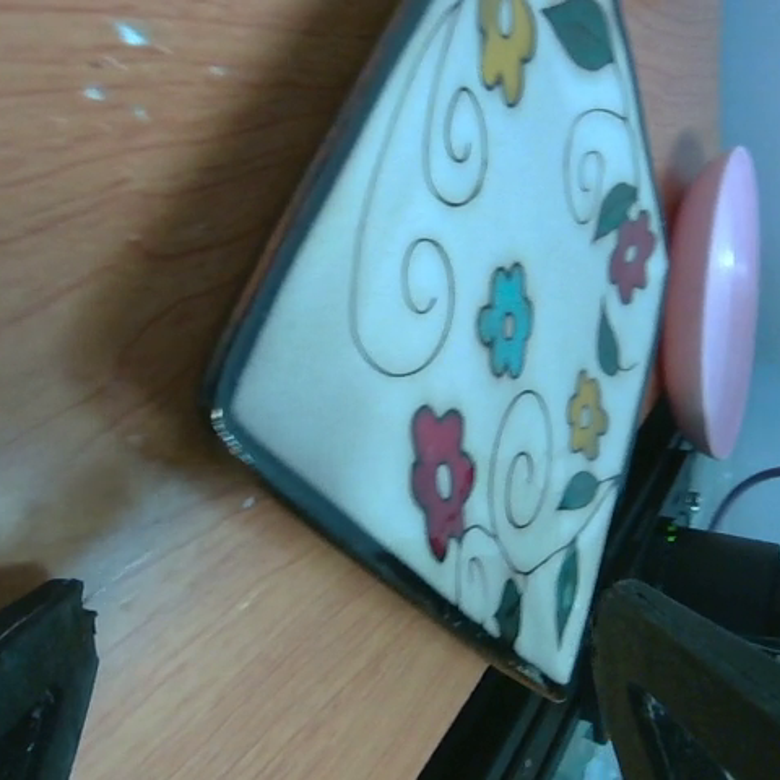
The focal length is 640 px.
Question: Please indicate whether the yellow flower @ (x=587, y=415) is to the right or left of the gripper jaws in the image.
Answer: right

Question: If the floral plate @ (x=431, y=366) were pushed to the yellow flower, would it move closer to the viewer or farther from the viewer?
Answer: farther

Question: From the camera's view, to reach the floral plate @ (x=431, y=366), which way must the yellow flower travel horizontally?
Answer: left

